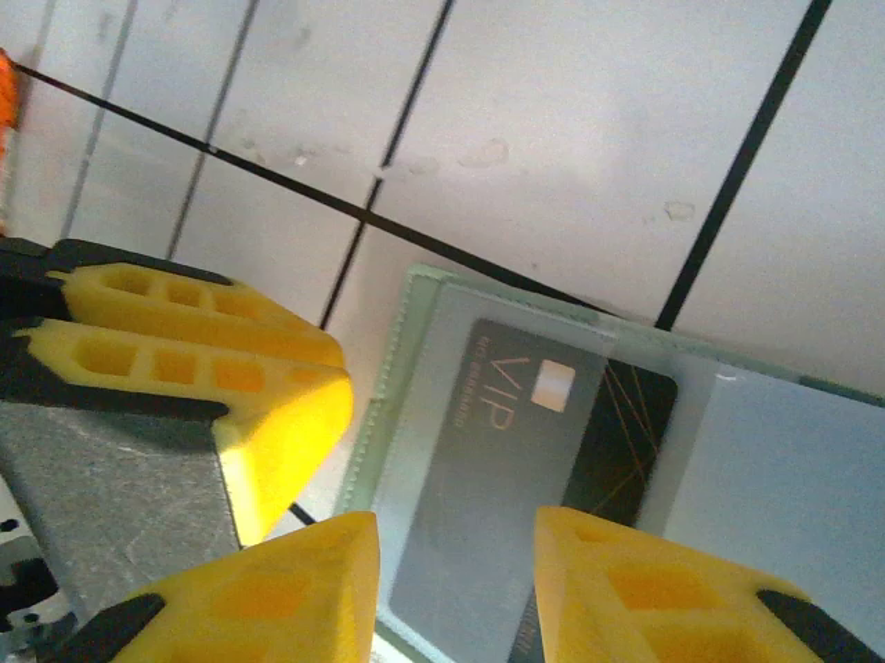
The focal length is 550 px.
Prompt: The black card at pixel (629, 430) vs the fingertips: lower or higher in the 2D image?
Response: higher

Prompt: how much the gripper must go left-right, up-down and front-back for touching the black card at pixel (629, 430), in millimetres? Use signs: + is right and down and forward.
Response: [39, -1, 30]

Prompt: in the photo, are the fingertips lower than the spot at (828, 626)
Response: no

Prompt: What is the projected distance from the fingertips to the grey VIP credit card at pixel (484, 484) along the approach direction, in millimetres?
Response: 39

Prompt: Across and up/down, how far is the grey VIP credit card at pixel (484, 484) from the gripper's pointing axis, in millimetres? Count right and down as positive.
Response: [8, 22]

